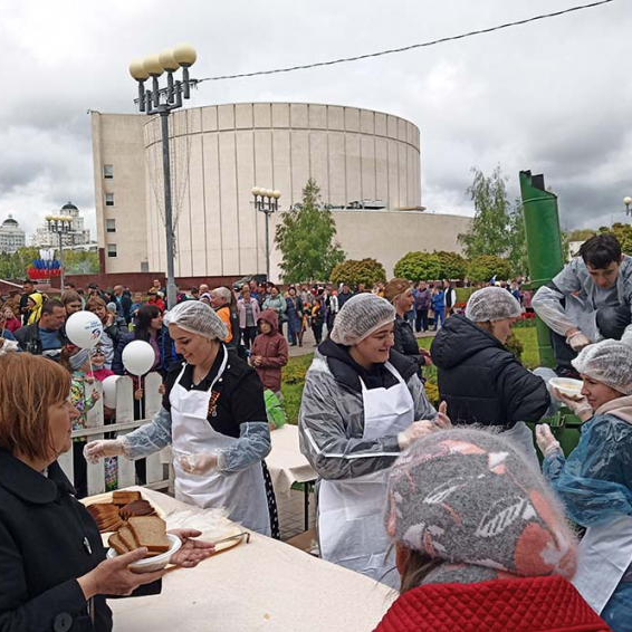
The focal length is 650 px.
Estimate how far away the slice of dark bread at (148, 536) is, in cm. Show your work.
Endpoints: (126, 526), (166, 526)
Real size ≈ 15.0 cm
Size in the image = 166 − 126 = 40 px
Distance = focal length × real size / size in the image = 650 × 15.0 / 40 = 243.8 cm
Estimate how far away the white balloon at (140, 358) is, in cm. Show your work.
Endpoints: (139, 339), (139, 377)
Real size ≈ 33.0 cm
Size in the image = 377 − 339 = 38 px
Distance = focal length × real size / size in the image = 650 × 33.0 / 38 = 564.5 cm
